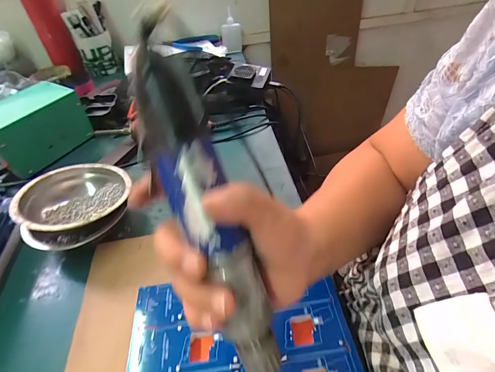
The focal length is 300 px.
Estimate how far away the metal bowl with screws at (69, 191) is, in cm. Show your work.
Endpoints: (9, 214), (130, 179)
Real size ≈ 16.1 cm
Size in pixels = √((130 − 9)² + (214 − 179)²) = 126 px
Distance = focal length × real size / size in pixels = 300 × 16.1 / 126 = 38.3 cm
